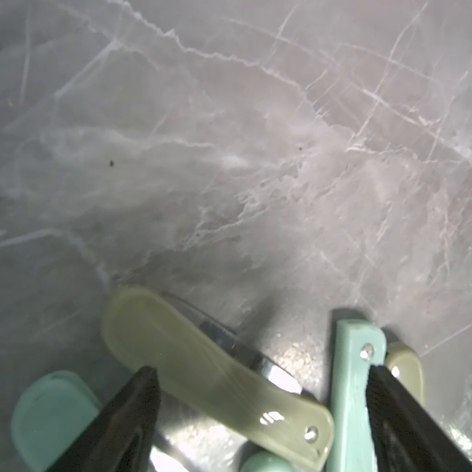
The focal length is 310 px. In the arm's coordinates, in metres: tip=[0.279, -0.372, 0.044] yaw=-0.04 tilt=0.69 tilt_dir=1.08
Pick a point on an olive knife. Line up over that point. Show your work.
Olive knife: pixel (184, 355)
Going straight down, the gripper lands at: (243, 352)
Offset right in the picture: about -0.023 m
Offset up in the picture: about 0.002 m
Picture right, in the arm's axes = (cos(yaw), sin(yaw)) = (cos(-0.04), sin(-0.04)) = (0.999, -0.040)
Picture up, in the arm's axes = (-sin(yaw), cos(yaw)) = (0.040, 0.999)
Move = offset right * picture right + offset up * picture up = -0.023 * (0.999, -0.040) + 0.002 * (0.040, 0.999) = (-0.023, 0.003) m
Target = tip + move = (0.279, -0.372) + (-0.023, 0.003) = (0.256, -0.369) m
Length of the move = sqrt((-0.023)^2 + 0.003^2) = 0.023 m
Lined up before moving (within 0.02 m)? 0.023 >= 0.02, so no
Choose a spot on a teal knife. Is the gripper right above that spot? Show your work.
Teal knife: pixel (350, 388)
Going straight down, the gripper lands at: (243, 352)
Offset right in the picture: about 0.045 m
Offset up in the picture: about -0.016 m
Picture right, in the arm's axes = (cos(yaw), sin(yaw)) = (cos(-0.04), sin(-0.04)) = (0.999, -0.040)
Picture up, in the arm's axes = (-sin(yaw), cos(yaw)) = (0.040, 0.999)
Move = offset right * picture right + offset up * picture up = 0.045 * (0.999, -0.040) + (-0.016) * (0.040, 0.999) = (0.044, -0.018) m
Target = tip + move = (0.279, -0.372) + (0.044, -0.018) = (0.323, -0.390) m
Length of the move = sqrt(0.044^2 + (-0.018)^2) = 0.048 m
Lined up (within 0.02 m)? 0.048 >= 0.02, so no
